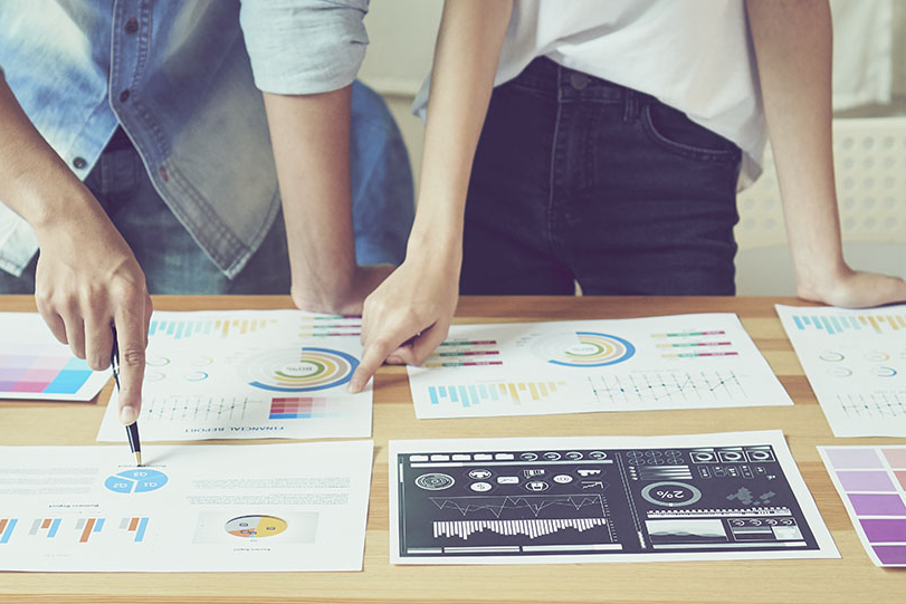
How far back from the lens is the black pen at (x=133, y=425) in inches?
Answer:
40.4
